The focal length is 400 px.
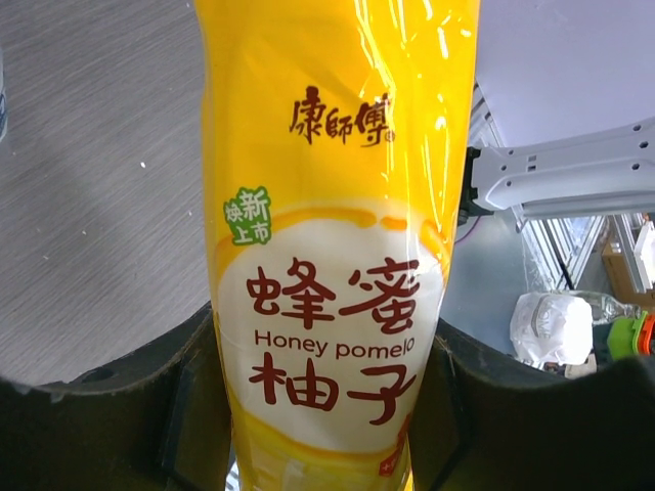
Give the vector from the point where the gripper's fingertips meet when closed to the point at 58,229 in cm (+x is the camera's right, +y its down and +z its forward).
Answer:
(-22.2, -3.3, 18.4)

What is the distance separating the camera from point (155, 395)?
6.9cm

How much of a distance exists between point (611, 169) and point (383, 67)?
384 millimetres

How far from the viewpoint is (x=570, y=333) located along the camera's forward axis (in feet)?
2.317

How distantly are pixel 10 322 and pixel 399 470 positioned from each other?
342mm

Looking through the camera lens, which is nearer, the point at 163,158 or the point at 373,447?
the point at 373,447

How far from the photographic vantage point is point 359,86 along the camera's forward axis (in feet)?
0.213

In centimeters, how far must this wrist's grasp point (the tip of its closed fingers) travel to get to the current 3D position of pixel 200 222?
29.2

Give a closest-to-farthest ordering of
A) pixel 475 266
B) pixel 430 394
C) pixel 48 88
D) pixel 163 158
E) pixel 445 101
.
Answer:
1. pixel 445 101
2. pixel 430 394
3. pixel 48 88
4. pixel 163 158
5. pixel 475 266

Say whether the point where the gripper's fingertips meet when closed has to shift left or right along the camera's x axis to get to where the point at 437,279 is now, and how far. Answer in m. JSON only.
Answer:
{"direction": "right", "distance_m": 0.024}

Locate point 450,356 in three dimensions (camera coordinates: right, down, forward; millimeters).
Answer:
(26, 23, 84)

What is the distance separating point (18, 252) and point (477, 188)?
43.6cm

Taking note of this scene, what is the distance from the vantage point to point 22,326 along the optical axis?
31.7cm

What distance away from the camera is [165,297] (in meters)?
0.385

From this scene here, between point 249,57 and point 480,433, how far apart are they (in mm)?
72

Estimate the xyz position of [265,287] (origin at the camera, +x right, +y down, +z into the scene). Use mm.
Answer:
(-12, 8, 76)

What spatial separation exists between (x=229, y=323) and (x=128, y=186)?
0.336 metres

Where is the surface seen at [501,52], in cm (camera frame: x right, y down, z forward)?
(29.1, -32.8, 66.9)

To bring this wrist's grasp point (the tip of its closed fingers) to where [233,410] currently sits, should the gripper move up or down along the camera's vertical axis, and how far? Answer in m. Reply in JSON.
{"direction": "down", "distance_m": 0.019}

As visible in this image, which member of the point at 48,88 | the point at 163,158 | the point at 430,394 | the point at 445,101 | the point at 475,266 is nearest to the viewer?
the point at 445,101

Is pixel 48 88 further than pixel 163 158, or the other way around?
pixel 163 158

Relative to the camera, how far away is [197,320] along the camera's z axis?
0.359 ft

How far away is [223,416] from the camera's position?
113 millimetres

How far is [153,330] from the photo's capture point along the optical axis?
1.240 ft

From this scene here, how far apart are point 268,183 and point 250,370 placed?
0.130ft

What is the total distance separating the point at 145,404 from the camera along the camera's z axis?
0.213 feet

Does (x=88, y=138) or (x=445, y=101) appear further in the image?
(x=88, y=138)
